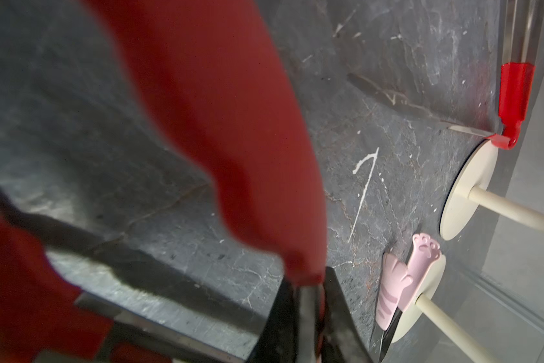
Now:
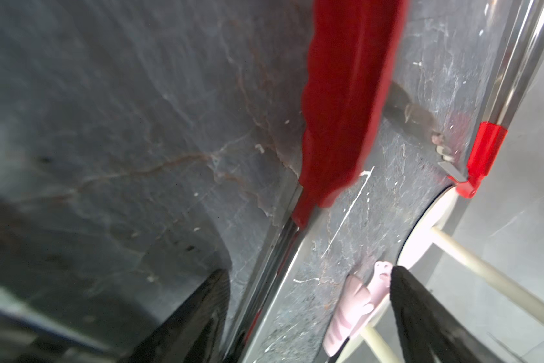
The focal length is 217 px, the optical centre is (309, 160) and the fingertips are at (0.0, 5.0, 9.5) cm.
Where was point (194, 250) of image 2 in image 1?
[225, 258]
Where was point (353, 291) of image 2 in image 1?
[390, 268]
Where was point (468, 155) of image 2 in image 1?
[497, 104]
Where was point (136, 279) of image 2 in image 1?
[186, 287]
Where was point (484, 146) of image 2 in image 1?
[512, 90]
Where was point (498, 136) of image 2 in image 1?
[526, 75]
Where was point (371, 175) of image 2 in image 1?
[378, 156]
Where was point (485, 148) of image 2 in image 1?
[514, 91]
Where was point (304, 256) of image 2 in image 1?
[329, 244]
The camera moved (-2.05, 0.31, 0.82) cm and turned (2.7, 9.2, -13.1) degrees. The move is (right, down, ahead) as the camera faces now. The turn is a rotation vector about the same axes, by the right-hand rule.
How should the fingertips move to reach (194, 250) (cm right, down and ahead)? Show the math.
In image 1: (225, 258)
Lens distortion: small
Without the rotation = (225, 258) rotated by (-2.7, -9.2, 13.1) degrees = (155, 252)
Shift in x = 155 − 194 = -39 px
Pixels from centre = 155 − 309 = -154 px
Depth = (focal length × move right − pixels from centre × move ahead) ÷ shift = (217 × (-2.05) − (-154) × 0.82) ÷ (-39) = (-444.85 − (-126.28)) ÷ (-39) = -318.57 ÷ (-39) = 8.2 cm
Right of the camera ≈ -4.3 cm
Down from the camera ≈ 3.2 cm
Offset = (right, down, depth) − fingertips = (-4.3, 3.2, 8.2) − (0.0, 5.0, 9.5) = (-4.3, -1.8, -1.3) cm
Between the fingers? no
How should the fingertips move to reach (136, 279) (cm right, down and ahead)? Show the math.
In image 1: (186, 287)
Lens distortion: small
Without the rotation = (186, 287) rotated by (-2.7, -9.2, 13.1) degrees = (98, 278)
Shift in x = 98 − 136 = -38 px
Pixels from centre = 98 − 309 = -211 px
Depth = (focal length × move right − pixels from centre × move ahead) ÷ shift = (217 × (-2.05) − (-211) × 0.82) ÷ (-38) = (-444.85 − (-173.02)) ÷ (-38) = -271.83 ÷ (-38) = 7.2 cm
Right of the camera ≈ -5.7 cm
Down from the camera ≈ 3.7 cm
Offset = (right, down, depth) − fingertips = (-5.7, 3.7, 7.2) − (0.0, 5.0, 9.5) = (-5.7, -1.3, -2.3) cm
Between the fingers? no
